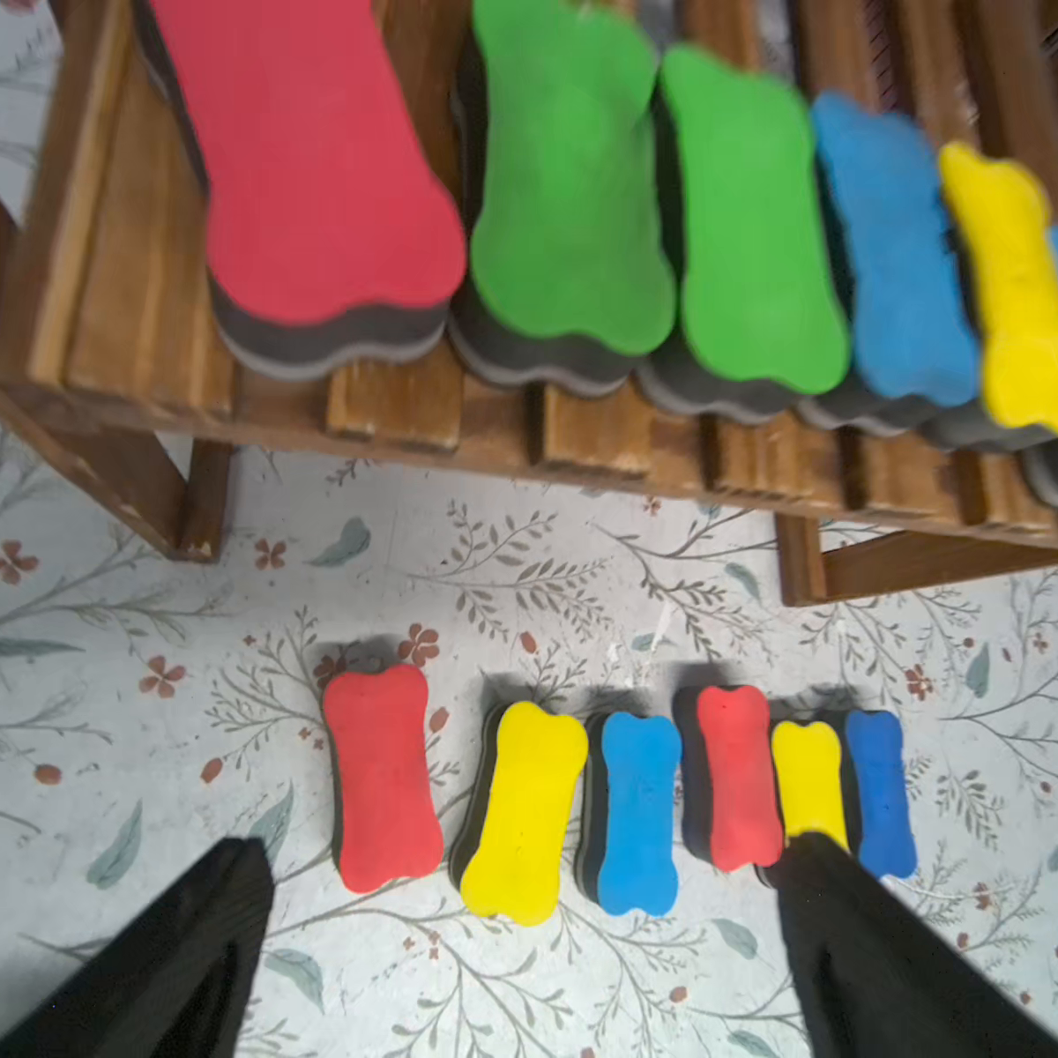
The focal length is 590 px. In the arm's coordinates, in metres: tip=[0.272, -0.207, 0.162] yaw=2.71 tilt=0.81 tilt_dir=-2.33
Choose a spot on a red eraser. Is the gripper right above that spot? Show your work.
Red eraser: at (384, 778)
Going straight down, the gripper lands at: (399, 780)
Offset right in the picture ≈ -0.005 m
Offset up in the picture ≈ 0.001 m
Picture right, in the arm's axes = (cos(yaw), sin(yaw)) = (cos(2.71), sin(2.71)) = (-0.908, 0.418)
Picture up, in the arm's axes = (-sin(yaw), cos(yaw)) = (-0.418, -0.908)
Move = offset right × picture right + offset up × picture up = -0.005 × (-0.908, 0.418) + 0.001 × (-0.418, -0.908) = (0.004, -0.003) m
Goal = tip + move = (0.272, -0.207) + (0.004, -0.003) = (0.276, -0.210) m
Distance to move = √(0.004² + (-0.003)²) = 0.005 m
Lined up (within 0.02 m)? 0.005 < 0.02, so yes
